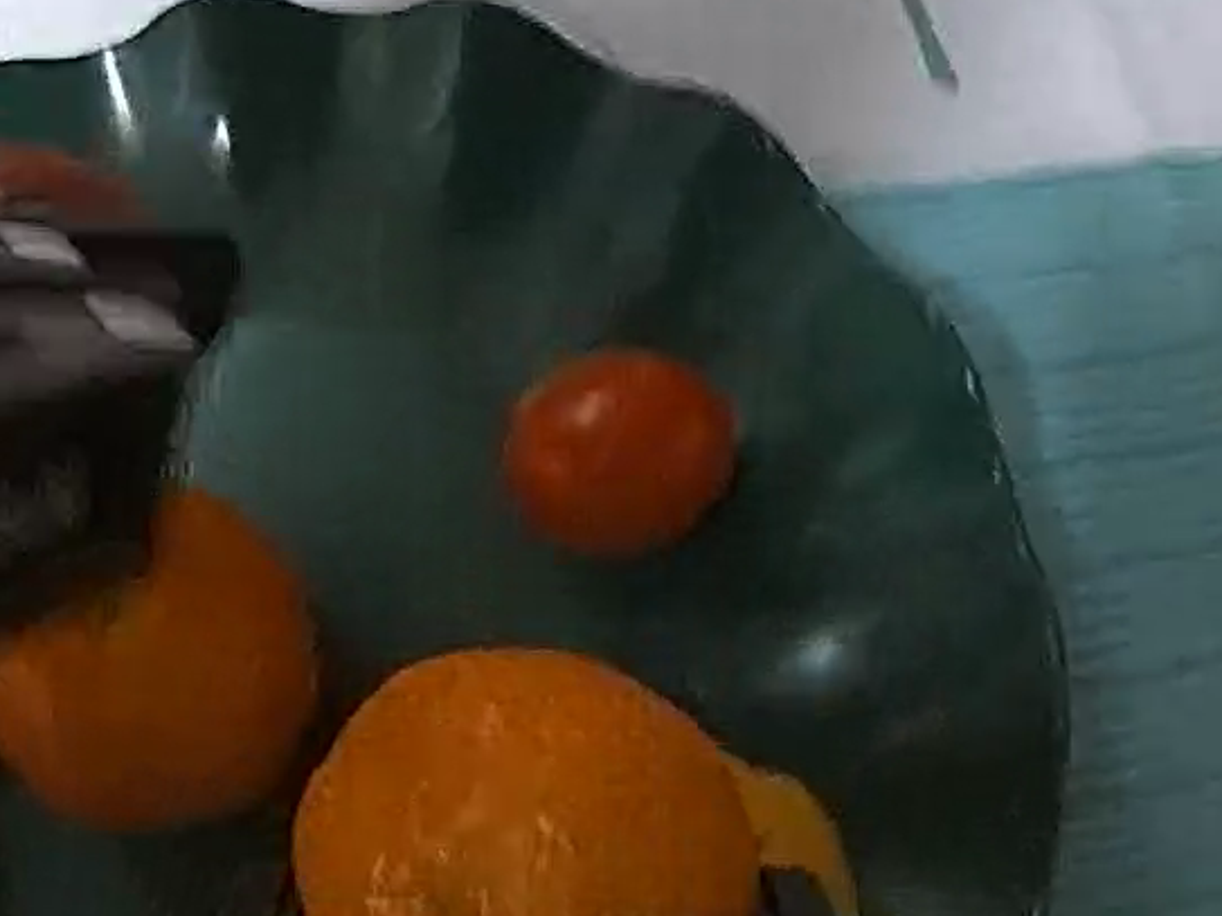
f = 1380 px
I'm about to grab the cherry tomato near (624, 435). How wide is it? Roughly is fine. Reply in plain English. To grasp the cherry tomato near (624, 435), the gripper must open about 0.03 metres.
